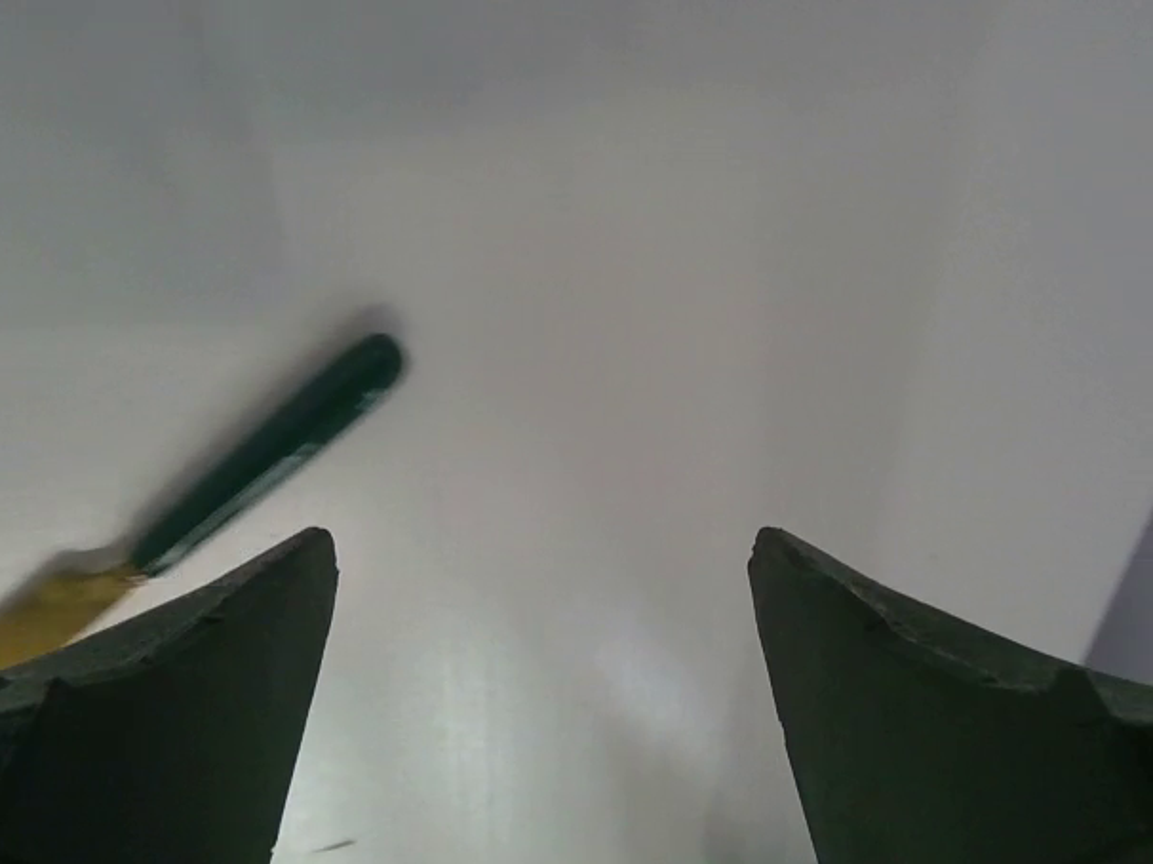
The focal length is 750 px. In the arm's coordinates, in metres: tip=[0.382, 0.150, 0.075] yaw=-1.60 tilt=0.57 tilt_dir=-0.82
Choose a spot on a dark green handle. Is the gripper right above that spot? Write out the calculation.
Dark green handle: pixel (360, 375)
Going straight down, the gripper lands at: (445, 416)
Gap right in the picture ~ -0.023 m
Gap up in the picture ~ 0.018 m
Picture right, in the arm's axes = (cos(yaw), sin(yaw)) = (cos(-1.60), sin(-1.60)) = (-0.029, -1.000)
Picture up, in the arm's axes = (-sin(yaw), cos(yaw)) = (1.000, -0.029)
Move = gap right * picture right + gap up * picture up = -0.023 * (-0.029, -1.000) + 0.018 * (1.000, -0.029) = (0.019, 0.022) m
New position = tip + move = (0.382, 0.150) + (0.019, 0.022) = (0.401, 0.172) m
Length of the move = sqrt(0.019**2 + 0.022**2) = 0.029 m
Lined up (within 0.02 m)? 0.029 >= 0.02, so no
